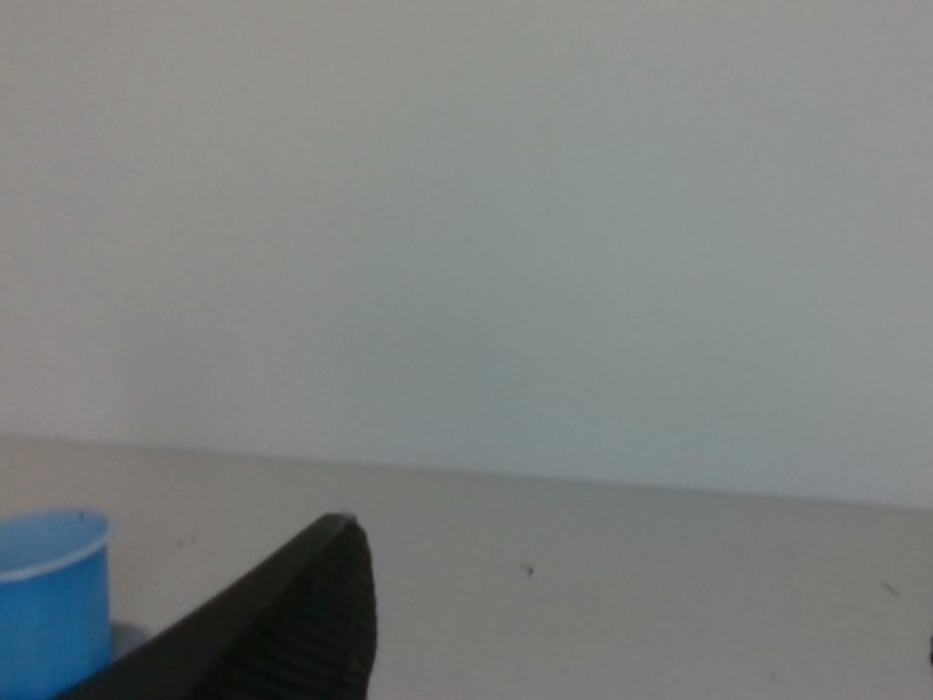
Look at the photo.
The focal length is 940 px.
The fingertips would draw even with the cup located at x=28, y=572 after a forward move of 9.3 inches.
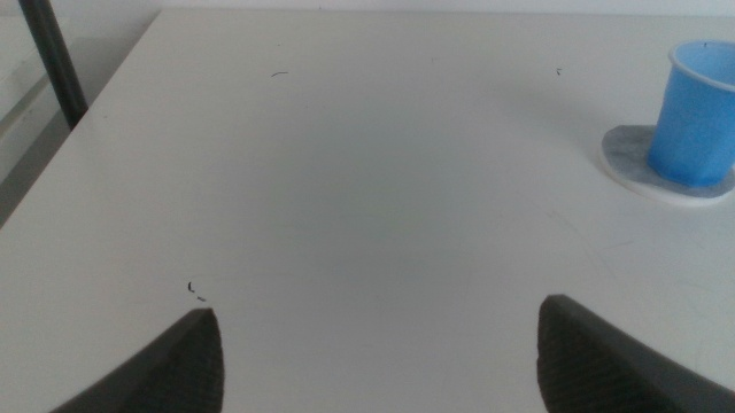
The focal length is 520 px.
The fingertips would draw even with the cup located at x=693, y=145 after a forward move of 8.1 inches.
